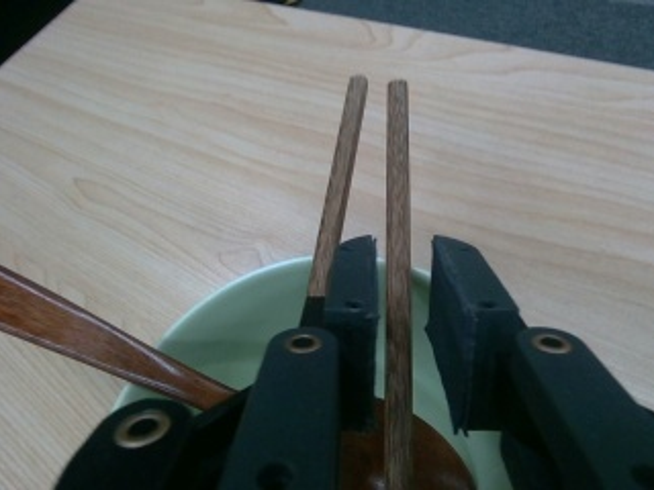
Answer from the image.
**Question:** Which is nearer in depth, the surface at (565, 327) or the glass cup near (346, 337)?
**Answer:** I can't answer that: there isn't a glass cup in the photo.

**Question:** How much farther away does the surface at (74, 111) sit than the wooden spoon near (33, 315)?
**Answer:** 198 mm

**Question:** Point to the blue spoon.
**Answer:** This image doesn't seem to have a blue spoon in it.

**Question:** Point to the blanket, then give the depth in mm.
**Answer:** I don't see any blanket in this image.

